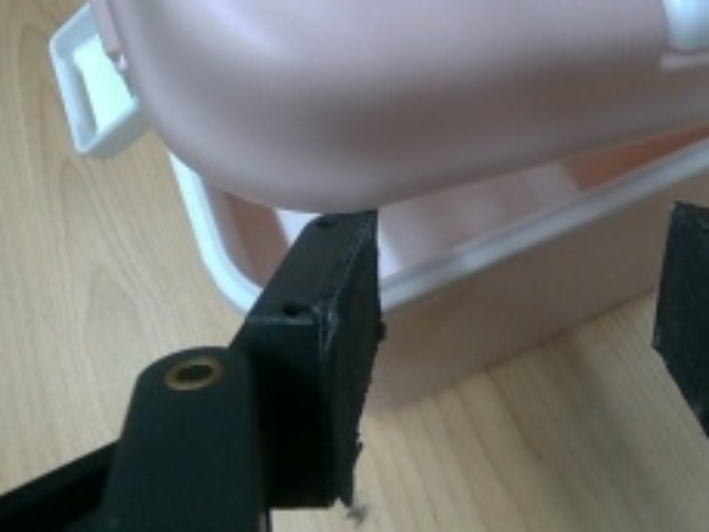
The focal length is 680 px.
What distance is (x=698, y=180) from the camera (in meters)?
0.15

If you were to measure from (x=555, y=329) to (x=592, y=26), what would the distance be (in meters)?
0.16

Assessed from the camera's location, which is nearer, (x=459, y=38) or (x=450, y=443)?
(x=459, y=38)

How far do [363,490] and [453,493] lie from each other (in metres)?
0.03

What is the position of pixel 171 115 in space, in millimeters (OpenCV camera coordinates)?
(-24, -20, 95)

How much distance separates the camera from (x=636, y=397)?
247 millimetres

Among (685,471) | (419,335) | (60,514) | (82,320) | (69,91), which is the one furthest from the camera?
(82,320)

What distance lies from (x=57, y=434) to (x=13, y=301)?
62 millimetres

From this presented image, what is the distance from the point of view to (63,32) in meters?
0.21

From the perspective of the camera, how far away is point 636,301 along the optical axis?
0.853 feet

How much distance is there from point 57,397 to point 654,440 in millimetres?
229

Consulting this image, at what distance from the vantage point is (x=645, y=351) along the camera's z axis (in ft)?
0.83

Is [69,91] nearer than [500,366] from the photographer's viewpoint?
Yes

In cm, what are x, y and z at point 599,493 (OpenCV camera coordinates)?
(8.9, 8.2, 23.7)

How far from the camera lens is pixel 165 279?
0.962ft

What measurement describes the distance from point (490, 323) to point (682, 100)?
105 mm

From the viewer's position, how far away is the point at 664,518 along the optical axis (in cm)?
23.1

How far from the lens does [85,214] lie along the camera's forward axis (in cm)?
31.1

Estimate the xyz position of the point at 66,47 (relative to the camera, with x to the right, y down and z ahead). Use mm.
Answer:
(-84, -65, 210)

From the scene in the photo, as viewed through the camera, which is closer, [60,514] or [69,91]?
[60,514]

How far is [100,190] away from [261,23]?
253mm

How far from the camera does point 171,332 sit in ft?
0.93

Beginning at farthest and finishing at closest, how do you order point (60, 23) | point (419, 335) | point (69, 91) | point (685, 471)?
point (60, 23) > point (685, 471) > point (69, 91) > point (419, 335)
